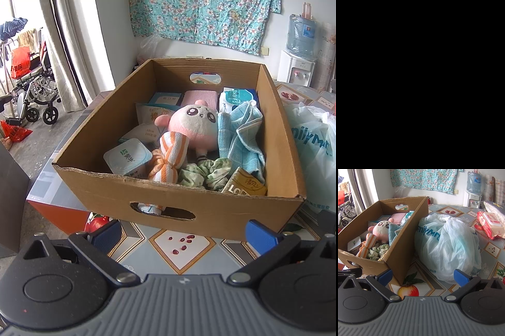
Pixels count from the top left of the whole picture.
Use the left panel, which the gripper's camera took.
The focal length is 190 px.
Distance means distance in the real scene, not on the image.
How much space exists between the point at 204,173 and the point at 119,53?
1.61m

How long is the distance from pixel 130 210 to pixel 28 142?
1.85 m

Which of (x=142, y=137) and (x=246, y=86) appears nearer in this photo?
(x=142, y=137)

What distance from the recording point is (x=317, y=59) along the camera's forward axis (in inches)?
47.16

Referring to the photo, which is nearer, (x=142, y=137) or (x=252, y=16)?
(x=142, y=137)

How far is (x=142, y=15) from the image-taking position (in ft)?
4.65

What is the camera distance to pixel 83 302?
46mm

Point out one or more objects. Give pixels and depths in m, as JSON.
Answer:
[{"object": "teal cloth", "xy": [242, 137], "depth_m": 0.284}, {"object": "pink plush toy", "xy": [197, 124], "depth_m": 0.307}, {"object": "gold tissue pack", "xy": [245, 185], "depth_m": 0.246}, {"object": "wheelchair", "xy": [32, 91], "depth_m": 1.363}, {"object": "orange-striped rolled towel", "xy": [169, 160], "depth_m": 0.286}, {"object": "cardboard box", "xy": [208, 206], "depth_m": 0.195}]

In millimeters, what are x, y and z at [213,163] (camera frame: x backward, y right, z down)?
(-284, 67, -7)

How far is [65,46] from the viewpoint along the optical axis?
45.61 inches

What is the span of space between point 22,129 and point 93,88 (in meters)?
0.91

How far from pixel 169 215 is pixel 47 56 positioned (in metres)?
1.82

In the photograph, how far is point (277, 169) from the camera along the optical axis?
220mm

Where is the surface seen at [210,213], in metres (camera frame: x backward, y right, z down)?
(-0.202, 0.045, 0.049)

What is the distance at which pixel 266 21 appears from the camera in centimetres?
121.2

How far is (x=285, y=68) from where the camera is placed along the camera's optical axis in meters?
1.36

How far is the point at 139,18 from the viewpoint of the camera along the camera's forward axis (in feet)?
4.78

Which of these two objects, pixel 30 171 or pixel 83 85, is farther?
pixel 83 85
